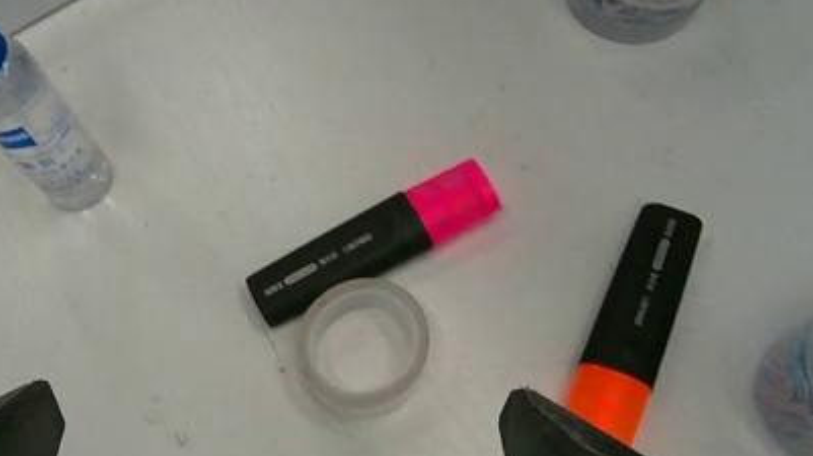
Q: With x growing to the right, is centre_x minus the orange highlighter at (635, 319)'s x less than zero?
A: yes
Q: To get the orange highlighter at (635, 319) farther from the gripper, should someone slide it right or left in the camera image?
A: right
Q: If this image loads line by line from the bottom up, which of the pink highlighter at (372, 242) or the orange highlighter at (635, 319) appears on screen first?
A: the orange highlighter
